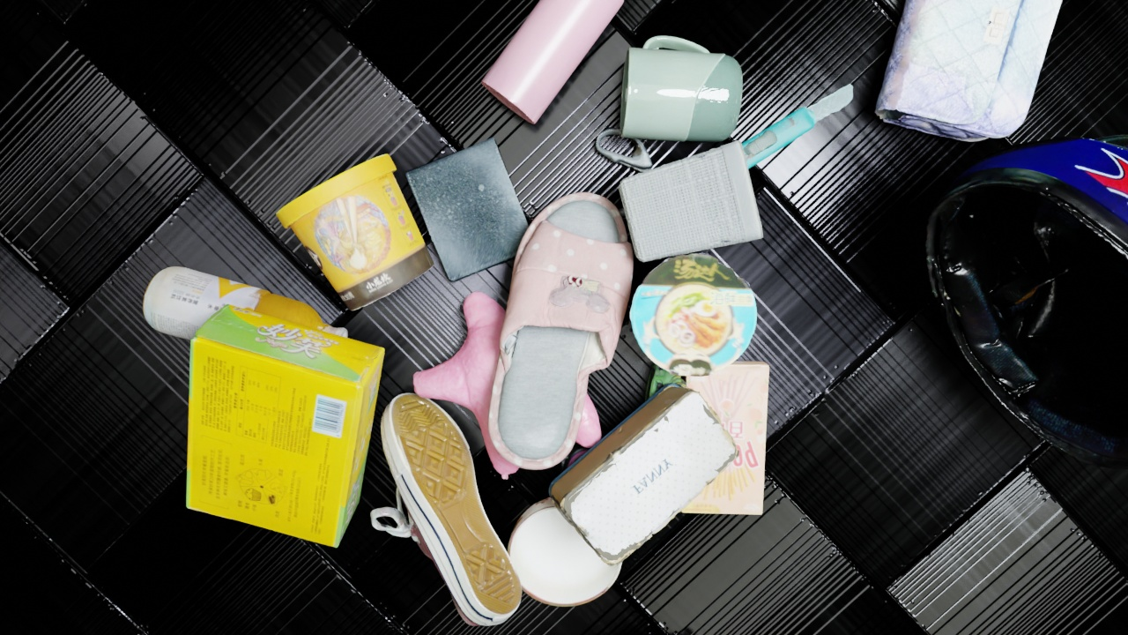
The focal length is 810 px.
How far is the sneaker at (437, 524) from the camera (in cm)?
79.6
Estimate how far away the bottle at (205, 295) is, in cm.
79.8
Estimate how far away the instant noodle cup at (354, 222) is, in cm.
77.1
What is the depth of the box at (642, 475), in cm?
75.6
